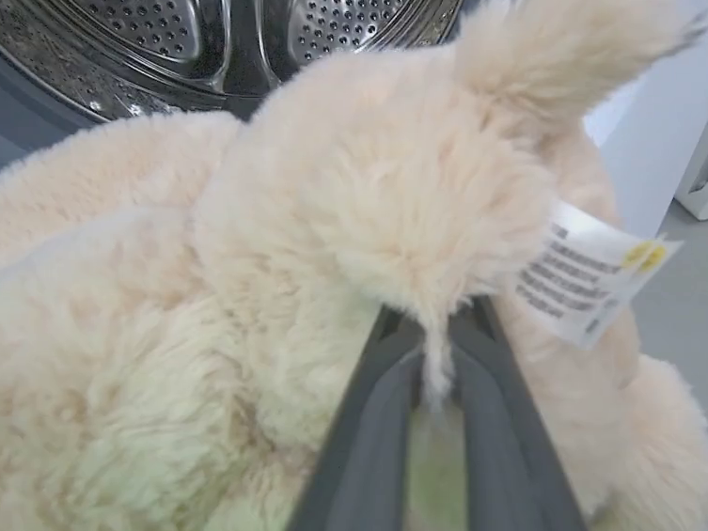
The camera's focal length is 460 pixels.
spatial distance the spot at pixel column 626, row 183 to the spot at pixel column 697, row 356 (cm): 36.8
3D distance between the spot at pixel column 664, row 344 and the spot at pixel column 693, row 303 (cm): 9.7
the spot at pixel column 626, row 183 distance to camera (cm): 32.7
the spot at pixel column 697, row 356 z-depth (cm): 53.9
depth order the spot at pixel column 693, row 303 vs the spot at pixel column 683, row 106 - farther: spot at pixel column 693, row 303
